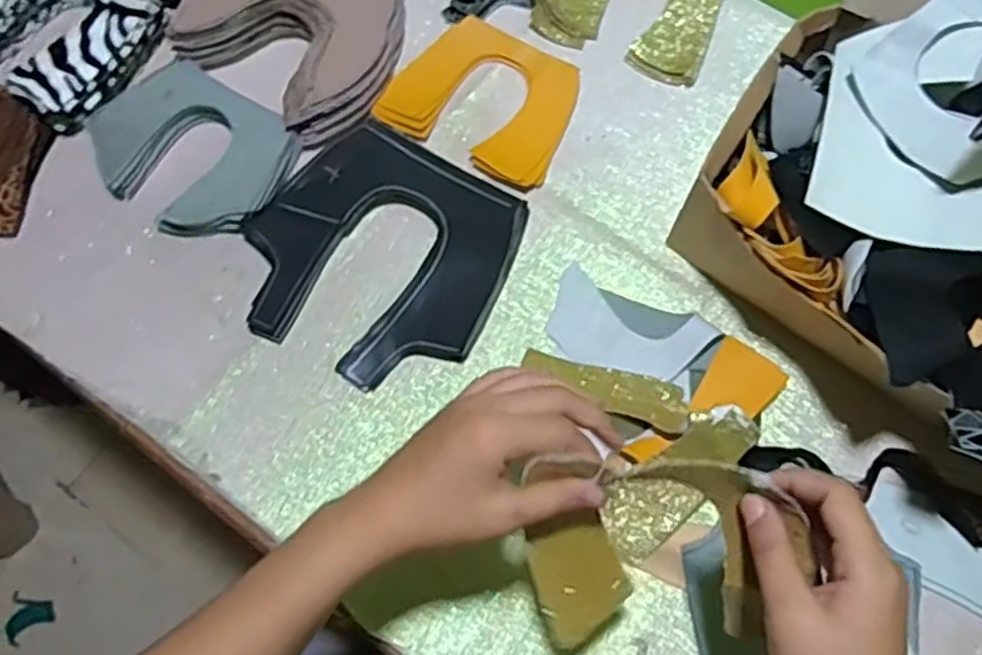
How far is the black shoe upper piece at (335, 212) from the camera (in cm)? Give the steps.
Endpoints: (242, 224), (473, 346)
Actual span: about 19.7 cm
Span in pixels = sqrt((473 - 242)^2 + (346 - 224)^2) = 261 px
Focal length: about 780 px
Distance from the camera = focal length * actual span / span in pixels = 780 * 19.7 / 261 = 58.9 cm
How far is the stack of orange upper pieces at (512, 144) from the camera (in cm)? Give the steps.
Endpoints: (394, 76), (554, 154)
Actual span: about 15.0 cm
Span in pixels = sqrt((554 - 394)^2 + (154 - 76)^2) = 178 px
Distance from the camera = focal length * actual span / span in pixels = 780 * 15.0 / 178 = 65.7 cm
